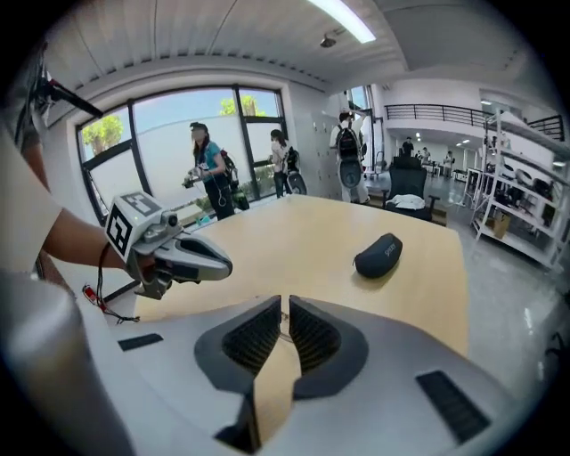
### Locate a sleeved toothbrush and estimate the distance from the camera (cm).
I can't find the sleeved toothbrush in this picture.

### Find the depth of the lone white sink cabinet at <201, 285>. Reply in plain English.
I don't see the lone white sink cabinet anywhere in the frame.

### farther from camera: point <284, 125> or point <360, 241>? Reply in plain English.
It would be point <284, 125>.

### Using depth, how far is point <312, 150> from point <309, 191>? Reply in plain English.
Best guess: 76 cm.

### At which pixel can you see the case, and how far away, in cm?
<378, 256>, 24 cm

